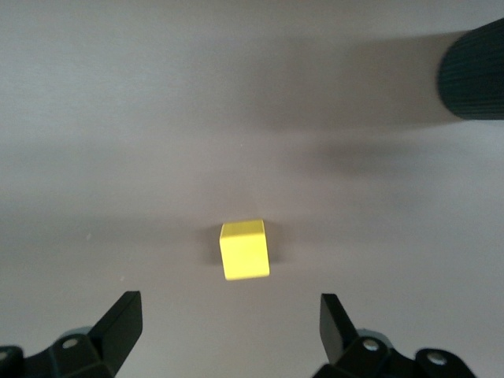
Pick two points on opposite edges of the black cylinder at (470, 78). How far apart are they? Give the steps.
Real size ~ 8.6 cm
Edge pixels: (470, 31), (470, 118)
Apparent size = 118 - 31 = 87 px
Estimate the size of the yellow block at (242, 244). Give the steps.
Real size ~ 6.5 cm
Edge pixels: (240, 222), (247, 277)
Apparent size = sqrt((247 - 240)**2 + (277 - 222)**2) = 55 px
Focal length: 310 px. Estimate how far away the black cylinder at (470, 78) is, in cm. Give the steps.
Distance from the camera = focal length * real size / apparent size = 310 * 8.6 / 87 = 30.6 cm
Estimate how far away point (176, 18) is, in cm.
32.0
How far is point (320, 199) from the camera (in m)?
0.370
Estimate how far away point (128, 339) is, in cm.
13.5
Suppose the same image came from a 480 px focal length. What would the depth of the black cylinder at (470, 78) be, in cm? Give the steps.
Distance from the camera = focal length * real size / apparent size = 480 * 8.6 / 87 = 47.4 cm
